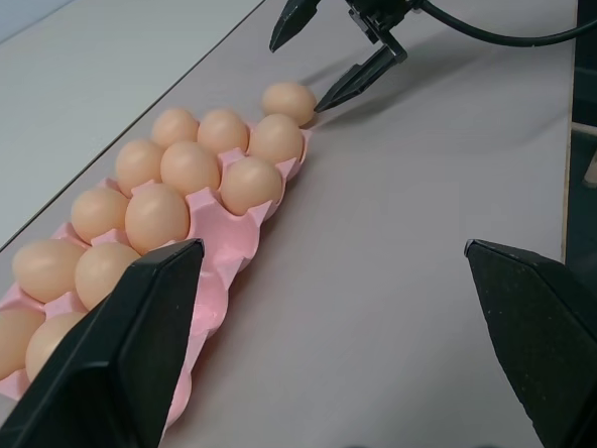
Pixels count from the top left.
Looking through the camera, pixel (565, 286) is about 71 mm away.
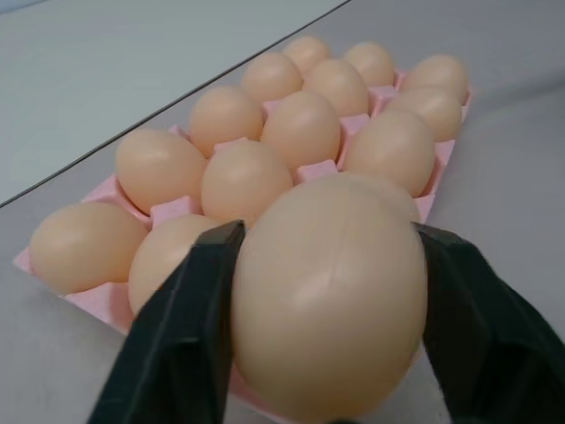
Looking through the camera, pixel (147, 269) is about 116 mm away.
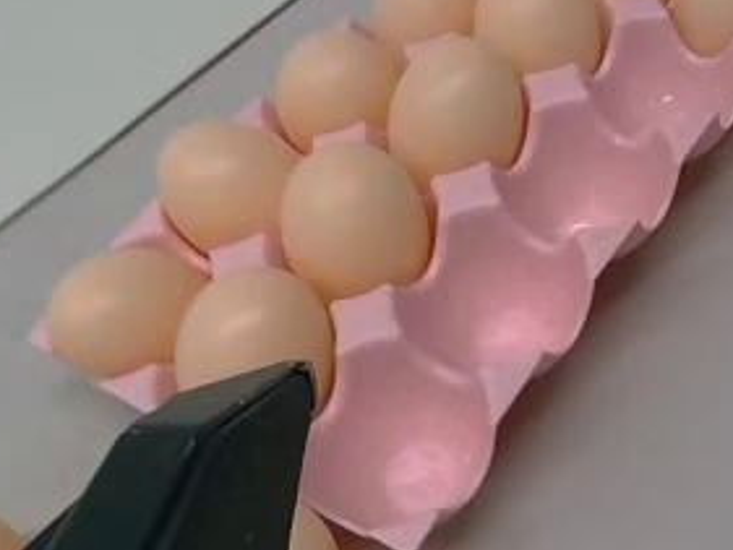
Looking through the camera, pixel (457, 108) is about 279 mm away.
